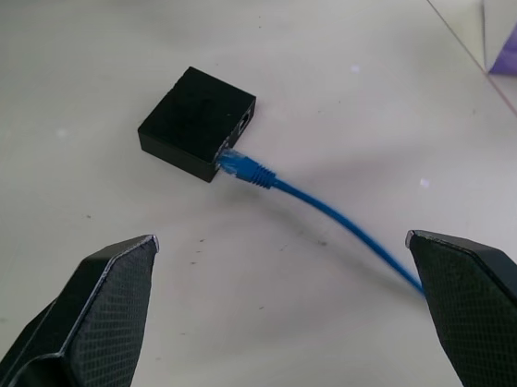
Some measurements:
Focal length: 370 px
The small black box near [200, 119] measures 4.4 cm across.
